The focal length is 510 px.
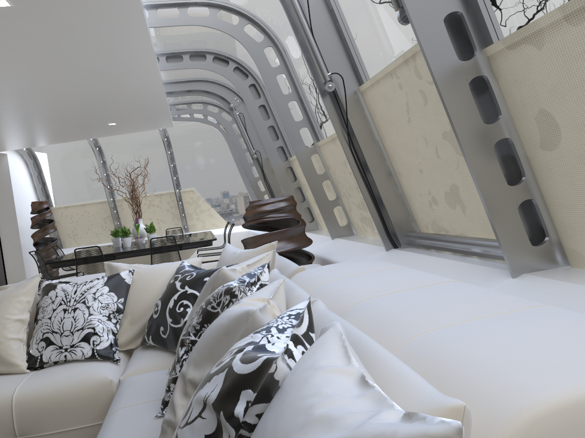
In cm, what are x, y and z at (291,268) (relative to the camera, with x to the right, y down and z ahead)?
(0, 26, 270)

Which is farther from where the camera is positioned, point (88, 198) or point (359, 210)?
point (88, 198)

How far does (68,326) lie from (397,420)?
2487 millimetres

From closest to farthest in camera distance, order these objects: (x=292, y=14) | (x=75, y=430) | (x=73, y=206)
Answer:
(x=75, y=430), (x=292, y=14), (x=73, y=206)

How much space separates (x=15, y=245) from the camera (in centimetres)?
1062

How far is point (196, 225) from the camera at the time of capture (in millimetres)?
11842

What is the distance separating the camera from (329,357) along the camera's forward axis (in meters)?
0.90

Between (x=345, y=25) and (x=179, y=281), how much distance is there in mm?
2099

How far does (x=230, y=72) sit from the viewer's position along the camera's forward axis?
259 inches

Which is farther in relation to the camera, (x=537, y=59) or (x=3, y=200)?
(x=3, y=200)

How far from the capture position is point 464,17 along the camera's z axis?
2204mm

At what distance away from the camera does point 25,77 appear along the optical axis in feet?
18.2

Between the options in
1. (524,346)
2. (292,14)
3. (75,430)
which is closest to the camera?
(524,346)

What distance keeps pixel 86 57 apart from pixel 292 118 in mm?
2186

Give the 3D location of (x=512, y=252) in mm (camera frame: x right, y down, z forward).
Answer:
(980, 149, 2259)

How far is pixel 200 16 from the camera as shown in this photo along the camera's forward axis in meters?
5.00

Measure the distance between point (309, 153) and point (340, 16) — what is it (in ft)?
6.10

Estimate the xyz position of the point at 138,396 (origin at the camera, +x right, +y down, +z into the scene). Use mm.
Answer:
(-630, 728, 2072)

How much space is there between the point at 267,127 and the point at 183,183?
17.6 ft

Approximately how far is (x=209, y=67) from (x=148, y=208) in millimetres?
5901

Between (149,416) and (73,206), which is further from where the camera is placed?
(73,206)

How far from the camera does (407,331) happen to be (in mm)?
1279

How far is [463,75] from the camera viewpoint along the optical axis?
7.22 feet
